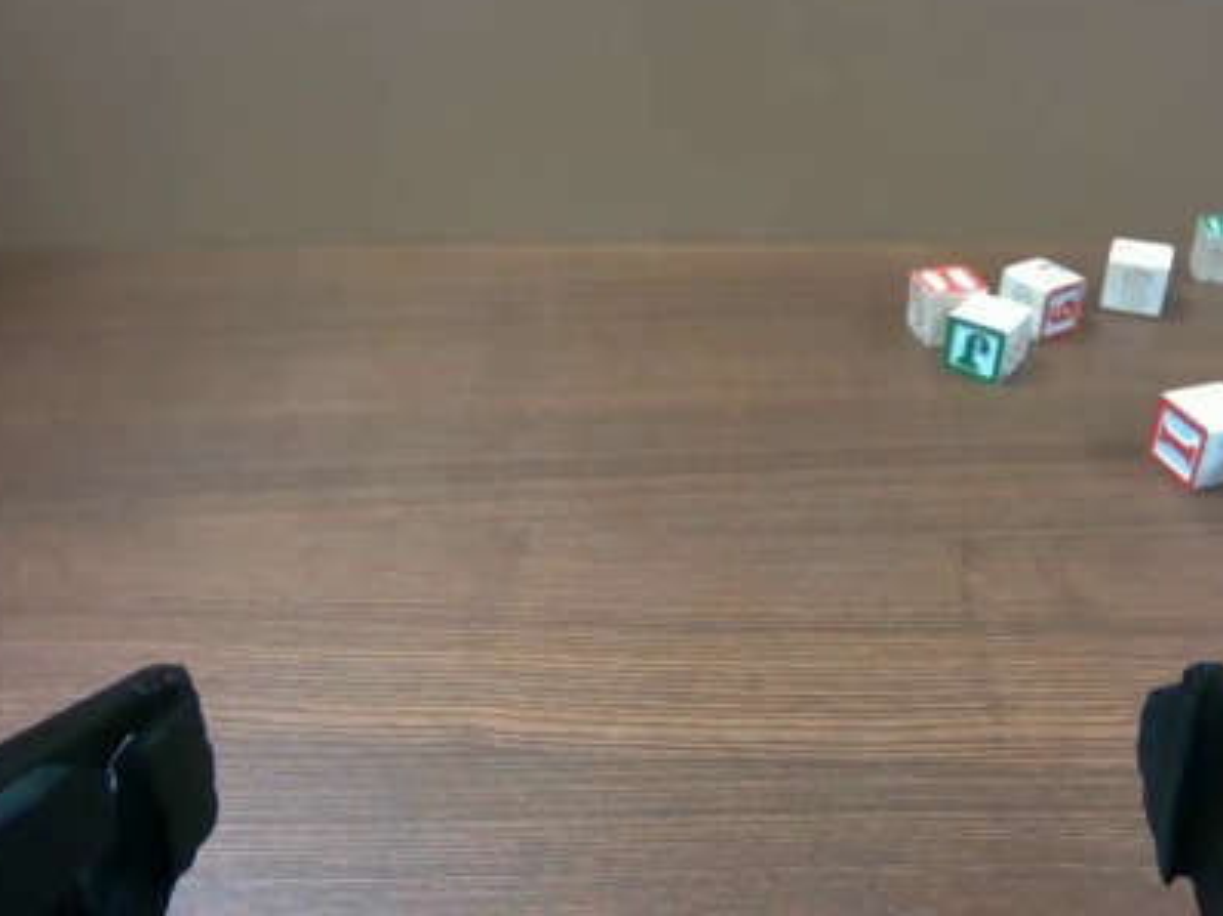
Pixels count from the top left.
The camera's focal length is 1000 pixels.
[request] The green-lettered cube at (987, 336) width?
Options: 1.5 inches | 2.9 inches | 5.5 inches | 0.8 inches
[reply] 1.5 inches
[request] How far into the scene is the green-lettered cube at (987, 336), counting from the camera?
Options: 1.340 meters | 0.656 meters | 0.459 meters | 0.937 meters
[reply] 0.459 meters
